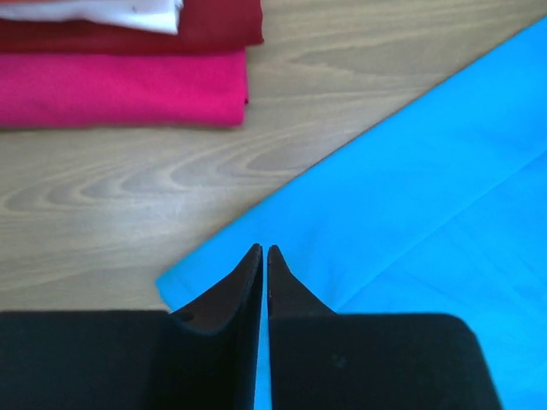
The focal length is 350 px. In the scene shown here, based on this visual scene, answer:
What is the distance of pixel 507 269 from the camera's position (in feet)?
0.950

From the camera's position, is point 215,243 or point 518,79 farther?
point 518,79

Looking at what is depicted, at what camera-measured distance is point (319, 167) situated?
0.266m

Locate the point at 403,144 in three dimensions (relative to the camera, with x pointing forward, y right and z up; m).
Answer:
(0.276, 0.105, 0.049)

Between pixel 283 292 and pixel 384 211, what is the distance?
20.2cm

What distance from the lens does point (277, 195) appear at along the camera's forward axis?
0.260m

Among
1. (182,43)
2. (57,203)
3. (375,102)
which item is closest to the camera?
(182,43)

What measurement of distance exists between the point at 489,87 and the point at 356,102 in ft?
0.387

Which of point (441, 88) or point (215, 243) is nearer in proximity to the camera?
point (215, 243)

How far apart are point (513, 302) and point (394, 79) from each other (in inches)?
8.46

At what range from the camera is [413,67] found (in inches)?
11.17

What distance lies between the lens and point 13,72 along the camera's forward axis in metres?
0.214

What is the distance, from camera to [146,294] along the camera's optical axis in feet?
0.823

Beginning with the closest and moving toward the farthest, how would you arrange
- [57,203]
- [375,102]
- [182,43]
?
[182,43] < [57,203] < [375,102]

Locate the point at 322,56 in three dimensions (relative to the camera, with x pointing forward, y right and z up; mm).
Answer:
(273, 38, 118)

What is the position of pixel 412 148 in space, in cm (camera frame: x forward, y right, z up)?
(27.8, 11.2, 4.5)

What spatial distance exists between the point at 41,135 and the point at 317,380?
27.8cm

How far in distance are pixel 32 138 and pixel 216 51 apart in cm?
14.2

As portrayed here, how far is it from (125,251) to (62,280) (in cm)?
4.7

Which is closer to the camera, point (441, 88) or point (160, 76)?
point (160, 76)

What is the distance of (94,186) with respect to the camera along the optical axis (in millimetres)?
247

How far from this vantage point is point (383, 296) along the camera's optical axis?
0.271 m

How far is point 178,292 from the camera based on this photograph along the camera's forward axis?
0.806ft
